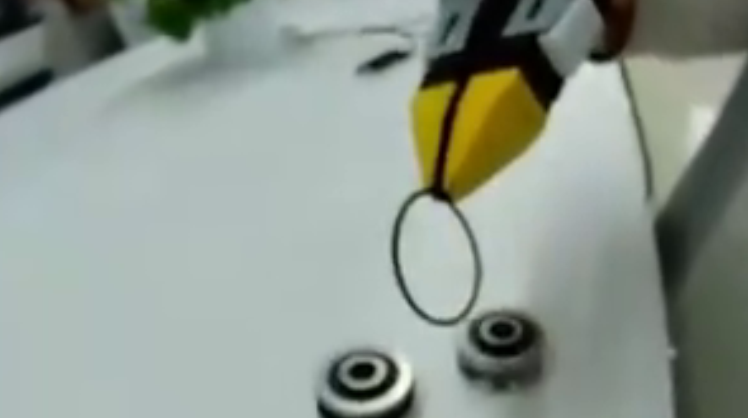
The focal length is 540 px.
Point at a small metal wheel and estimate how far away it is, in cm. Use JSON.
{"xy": [366, 388], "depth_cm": 21.7}
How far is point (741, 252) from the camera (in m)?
0.280
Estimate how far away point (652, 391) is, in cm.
22.6
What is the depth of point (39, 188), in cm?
48.8
